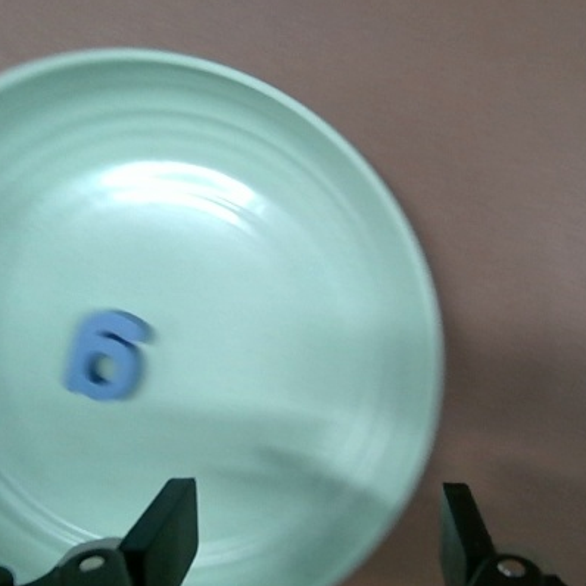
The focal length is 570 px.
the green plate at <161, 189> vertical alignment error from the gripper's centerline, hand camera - up 3.9 in
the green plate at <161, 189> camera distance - 8.0 in
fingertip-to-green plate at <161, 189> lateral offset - left 2.3 in
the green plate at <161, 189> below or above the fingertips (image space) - above
